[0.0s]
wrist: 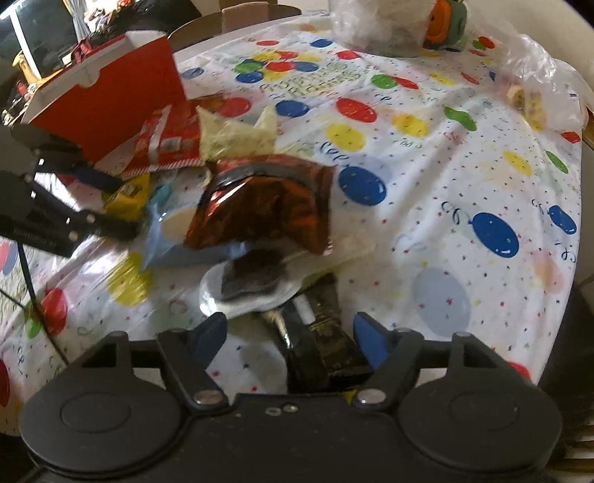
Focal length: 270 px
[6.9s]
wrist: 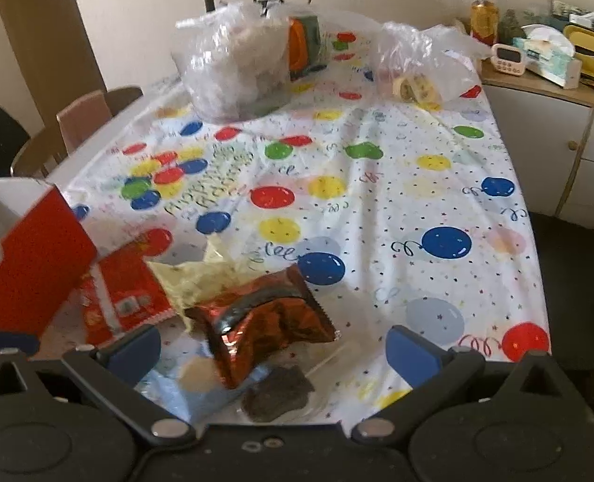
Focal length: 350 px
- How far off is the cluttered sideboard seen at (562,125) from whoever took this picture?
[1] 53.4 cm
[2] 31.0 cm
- 1
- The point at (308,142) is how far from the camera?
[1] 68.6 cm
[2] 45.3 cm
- 2
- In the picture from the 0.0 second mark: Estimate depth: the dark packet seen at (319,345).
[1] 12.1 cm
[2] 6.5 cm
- 1
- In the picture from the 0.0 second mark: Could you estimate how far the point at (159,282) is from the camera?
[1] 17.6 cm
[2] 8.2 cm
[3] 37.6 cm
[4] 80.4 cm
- 1
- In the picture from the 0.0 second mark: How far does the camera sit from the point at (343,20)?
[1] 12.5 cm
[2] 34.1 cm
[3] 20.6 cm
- 2
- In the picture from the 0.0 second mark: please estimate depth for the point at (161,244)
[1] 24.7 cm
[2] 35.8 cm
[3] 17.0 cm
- 3
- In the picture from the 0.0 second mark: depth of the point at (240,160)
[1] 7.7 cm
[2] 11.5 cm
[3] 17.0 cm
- 3
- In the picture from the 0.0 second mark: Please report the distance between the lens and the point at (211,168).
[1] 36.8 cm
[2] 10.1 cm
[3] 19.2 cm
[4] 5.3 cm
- 3
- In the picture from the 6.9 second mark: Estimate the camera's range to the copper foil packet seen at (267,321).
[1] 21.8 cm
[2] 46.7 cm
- 1
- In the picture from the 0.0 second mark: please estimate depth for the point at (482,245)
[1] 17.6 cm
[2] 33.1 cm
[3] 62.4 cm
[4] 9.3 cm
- 1
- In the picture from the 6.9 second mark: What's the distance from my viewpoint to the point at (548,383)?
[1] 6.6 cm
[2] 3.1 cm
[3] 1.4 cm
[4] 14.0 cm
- 1
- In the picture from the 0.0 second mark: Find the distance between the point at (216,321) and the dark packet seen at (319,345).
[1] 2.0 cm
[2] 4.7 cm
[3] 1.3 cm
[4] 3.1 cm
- 2
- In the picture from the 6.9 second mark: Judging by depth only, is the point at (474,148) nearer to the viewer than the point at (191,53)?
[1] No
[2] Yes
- 2
